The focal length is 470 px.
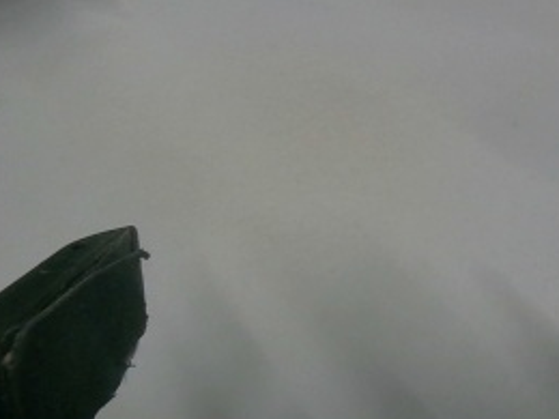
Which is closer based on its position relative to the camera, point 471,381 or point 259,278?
point 471,381

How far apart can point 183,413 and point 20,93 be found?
19.6cm

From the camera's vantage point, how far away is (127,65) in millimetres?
265

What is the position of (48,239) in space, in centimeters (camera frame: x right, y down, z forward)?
(-8.5, 1.1, 18.1)

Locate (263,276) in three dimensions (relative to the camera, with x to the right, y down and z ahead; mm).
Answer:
(-5, 23, 163)

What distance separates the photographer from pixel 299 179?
7.68 inches

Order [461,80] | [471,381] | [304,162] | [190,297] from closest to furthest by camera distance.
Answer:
[471,381], [190,297], [304,162], [461,80]

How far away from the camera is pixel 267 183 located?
0.195 metres

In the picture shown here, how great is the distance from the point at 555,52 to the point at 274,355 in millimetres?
240

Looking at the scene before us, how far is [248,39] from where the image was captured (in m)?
0.279

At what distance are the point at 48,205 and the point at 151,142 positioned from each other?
50 millimetres

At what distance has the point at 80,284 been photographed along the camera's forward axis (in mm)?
71

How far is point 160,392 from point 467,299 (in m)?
0.101

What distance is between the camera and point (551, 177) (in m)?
0.188

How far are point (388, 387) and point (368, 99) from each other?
0.481 feet

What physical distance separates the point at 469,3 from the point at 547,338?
0.247m

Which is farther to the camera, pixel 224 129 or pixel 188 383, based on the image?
pixel 224 129

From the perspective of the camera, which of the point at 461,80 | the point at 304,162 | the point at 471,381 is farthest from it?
the point at 461,80

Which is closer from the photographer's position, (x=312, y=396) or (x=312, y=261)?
(x=312, y=396)

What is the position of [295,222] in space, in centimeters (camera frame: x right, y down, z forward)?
(0.7, 0.5, 17.9)

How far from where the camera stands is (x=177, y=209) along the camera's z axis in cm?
18.7

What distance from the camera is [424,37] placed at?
10.81 inches

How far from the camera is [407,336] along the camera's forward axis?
0.469 ft
